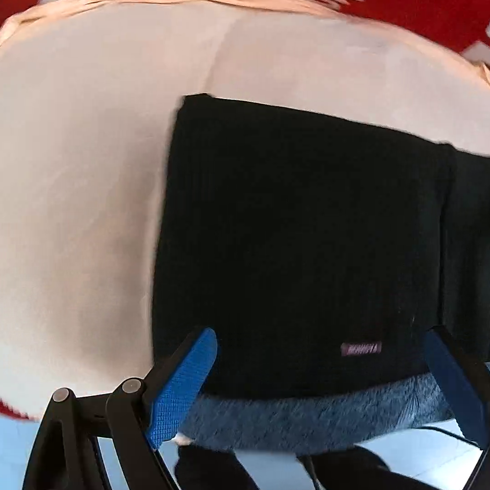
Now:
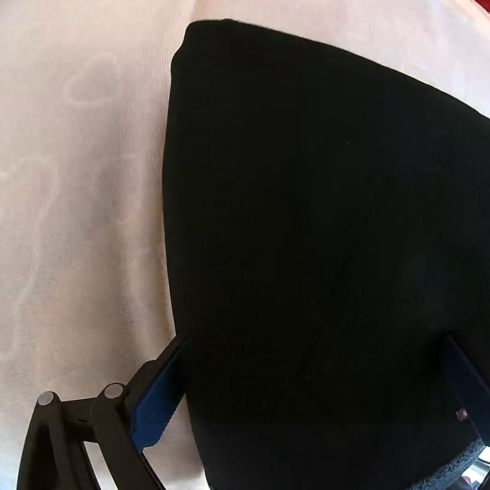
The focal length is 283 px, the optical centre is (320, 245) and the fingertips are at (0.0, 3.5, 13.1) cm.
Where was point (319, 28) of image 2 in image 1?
[276, 95]
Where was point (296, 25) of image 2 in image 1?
[262, 94]
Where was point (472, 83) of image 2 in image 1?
[420, 116]
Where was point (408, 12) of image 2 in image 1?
[361, 68]
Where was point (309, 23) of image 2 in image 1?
[272, 90]
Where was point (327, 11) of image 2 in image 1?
[287, 81]
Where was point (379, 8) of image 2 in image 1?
[333, 71]
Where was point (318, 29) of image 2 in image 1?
[275, 96]
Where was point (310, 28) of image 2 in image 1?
[272, 94]
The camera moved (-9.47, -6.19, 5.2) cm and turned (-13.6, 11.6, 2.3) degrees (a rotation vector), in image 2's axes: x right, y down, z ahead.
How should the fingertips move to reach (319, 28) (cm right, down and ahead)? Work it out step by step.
Same point in image 1: (276, 95)
Lens distortion: too large to triangulate
Estimated depth: about 14.0 cm
Right of the camera: about -0.1 cm
Down from the camera: about -13.7 cm
Offset = (right, down, depth) - fingertips = (-0.1, -13.7, 14.0) - (0.0, 3.5, 13.1) = (-0.1, -17.2, 0.9) cm
Between the fingers? no
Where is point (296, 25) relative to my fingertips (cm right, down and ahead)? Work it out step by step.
Same point in image 1: (262, 94)
Lens distortion: too large to triangulate
Estimated depth: about 13.3 cm
Right of the camera: about -1.5 cm
Down from the camera: about -13.3 cm
Offset = (right, down, depth) - fingertips = (-1.5, -13.3, 13.3) - (0.0, 3.5, 13.1) = (-1.5, -16.8, 0.2) cm
Between the fingers? no
